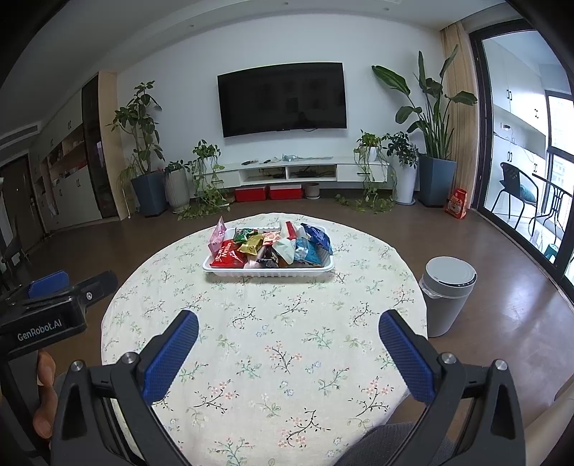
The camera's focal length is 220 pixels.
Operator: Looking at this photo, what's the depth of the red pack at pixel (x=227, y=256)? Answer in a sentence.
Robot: The red pack at pixel (x=227, y=256) is at a depth of 45 cm.
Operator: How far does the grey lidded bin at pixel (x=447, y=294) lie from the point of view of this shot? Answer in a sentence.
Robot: The estimated depth of the grey lidded bin at pixel (x=447, y=294) from the camera is 58 cm.
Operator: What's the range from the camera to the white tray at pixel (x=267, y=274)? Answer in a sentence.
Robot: Seen from the camera, the white tray at pixel (x=267, y=274) lies at a depth of 43 cm.
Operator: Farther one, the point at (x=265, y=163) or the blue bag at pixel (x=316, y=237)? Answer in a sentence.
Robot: In this photo, of the point at (x=265, y=163) and the blue bag at pixel (x=316, y=237), the more distant one is the point at (x=265, y=163).
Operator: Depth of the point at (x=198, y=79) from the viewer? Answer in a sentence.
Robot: The depth at the point at (x=198, y=79) is 180 cm.
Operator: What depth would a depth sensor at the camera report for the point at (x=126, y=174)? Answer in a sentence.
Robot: The estimated depth of the point at (x=126, y=174) from the camera is 217 cm.
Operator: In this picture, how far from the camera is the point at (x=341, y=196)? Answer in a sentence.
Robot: The camera sees the point at (x=341, y=196) at a depth of 223 cm.
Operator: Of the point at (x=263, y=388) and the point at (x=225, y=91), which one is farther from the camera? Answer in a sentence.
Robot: Looking at the point at (x=225, y=91) and the point at (x=263, y=388), the one further back is the point at (x=225, y=91).
